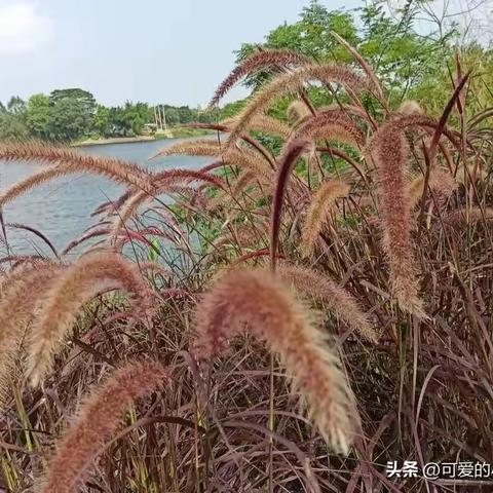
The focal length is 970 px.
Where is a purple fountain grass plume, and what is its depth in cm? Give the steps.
Pixel: (395, 214)
Endpoints: (385, 123), (410, 312)
Span in pixels = sqrt((410 - 385)^2 + (312 - 123)^2) = 191 px
True span: about 21.0 cm
Distance = focal length * true span / span in pixels = 970 * 21.0 / 191 = 106.6 cm
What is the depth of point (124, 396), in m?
1.011
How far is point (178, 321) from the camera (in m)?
1.531
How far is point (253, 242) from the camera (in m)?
1.589
